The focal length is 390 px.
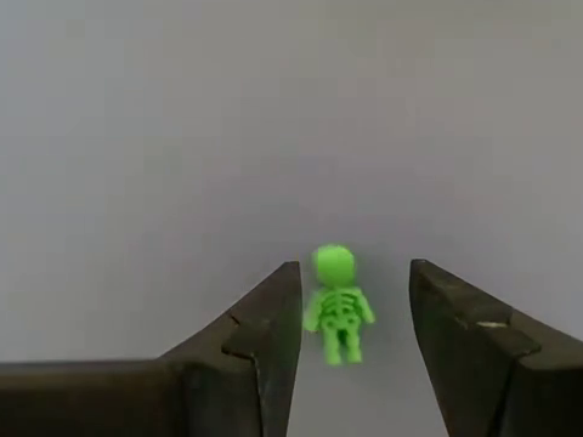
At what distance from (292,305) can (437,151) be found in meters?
0.07

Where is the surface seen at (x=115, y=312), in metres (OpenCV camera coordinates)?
(-0.056, 0.030, 0.129)

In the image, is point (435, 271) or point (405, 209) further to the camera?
point (405, 209)

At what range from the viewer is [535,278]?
0.12 metres

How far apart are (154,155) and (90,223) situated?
0.098 ft

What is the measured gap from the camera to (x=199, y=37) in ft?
0.42

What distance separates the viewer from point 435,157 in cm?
12.4

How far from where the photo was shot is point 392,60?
0.12 metres

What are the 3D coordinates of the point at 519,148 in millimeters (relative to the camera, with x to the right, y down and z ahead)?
(74, -23, 123)

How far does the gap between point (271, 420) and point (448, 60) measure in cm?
11.5

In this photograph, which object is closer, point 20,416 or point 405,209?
point 20,416

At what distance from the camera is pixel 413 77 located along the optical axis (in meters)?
0.12

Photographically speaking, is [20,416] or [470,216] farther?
[470,216]

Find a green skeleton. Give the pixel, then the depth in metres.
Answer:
(337, 308), 0.116 metres

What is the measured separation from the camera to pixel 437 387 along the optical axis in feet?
0.28

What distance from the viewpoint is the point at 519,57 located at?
0.12m

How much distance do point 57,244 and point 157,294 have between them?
0.04m

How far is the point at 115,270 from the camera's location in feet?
0.42
